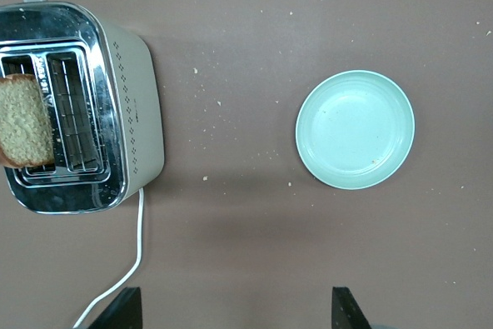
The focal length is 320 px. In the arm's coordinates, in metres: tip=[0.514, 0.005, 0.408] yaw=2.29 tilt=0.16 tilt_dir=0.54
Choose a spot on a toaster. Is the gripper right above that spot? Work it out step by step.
Toaster: pixel (92, 68)
Going straight down, the gripper lands at: (258, 150)
Error right in the image ≈ -0.183 m
Error up in the image ≈ 0.131 m
Image right, in the arm's axes = (cos(yaw), sin(yaw)) = (cos(2.29), sin(2.29)) = (-0.659, 0.752)
Image up, in the arm's axes = (-sin(yaw), cos(yaw)) = (-0.752, -0.659)
Move = error right * image right + error up * image up = -0.183 * (-0.659, 0.752) + 0.131 * (-0.752, -0.659) = (0.022, -0.224) m
Goal = tip + move = (0.514, 0.005) + (0.022, -0.224) = (0.536, -0.219) m
Length of the move = sqrt(0.022^2 + (-0.224)^2) = 0.225 m
Lined up (within 0.02 m)? 0.225 >= 0.02, so no
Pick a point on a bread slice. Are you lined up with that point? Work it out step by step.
Bread slice: pixel (19, 120)
Going straight down, the gripper lands at: (258, 150)
Error right in the image ≈ -0.264 m
Error up in the image ≈ 0.076 m
Image right, in the arm's axes = (cos(yaw), sin(yaw)) = (cos(2.29), sin(2.29)) = (-0.659, 0.752)
Image up, in the arm's axes = (-sin(yaw), cos(yaw)) = (-0.752, -0.659)
Move = error right * image right + error up * image up = -0.264 * (-0.659, 0.752) + 0.076 * (-0.752, -0.659) = (0.117, -0.249) m
Goal = tip + move = (0.514, 0.005) + (0.117, -0.249) = (0.631, -0.244) m
Length of the move = sqrt(0.117^2 + (-0.249)^2) = 0.275 m
Lined up (within 0.02 m)? 0.275 >= 0.02, so no
